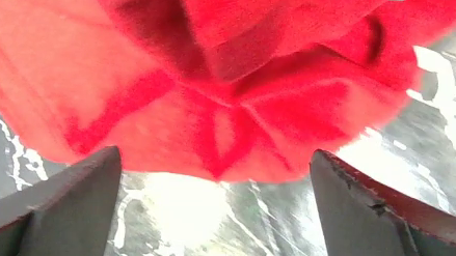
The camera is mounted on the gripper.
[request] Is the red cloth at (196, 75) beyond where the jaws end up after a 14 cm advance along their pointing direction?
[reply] no
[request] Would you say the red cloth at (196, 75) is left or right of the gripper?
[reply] That's left.
